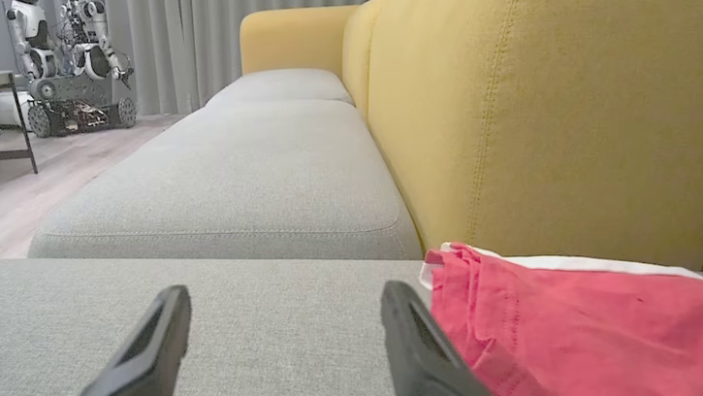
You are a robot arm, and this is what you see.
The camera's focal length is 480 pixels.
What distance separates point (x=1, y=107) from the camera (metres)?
About 3.092 metres
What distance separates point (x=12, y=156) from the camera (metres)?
About 2.105 metres
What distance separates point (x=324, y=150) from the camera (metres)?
About 0.905 metres
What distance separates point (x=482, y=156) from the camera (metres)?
About 0.570 metres
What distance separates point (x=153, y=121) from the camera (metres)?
About 3.394 metres
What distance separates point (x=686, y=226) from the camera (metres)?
About 0.587 metres
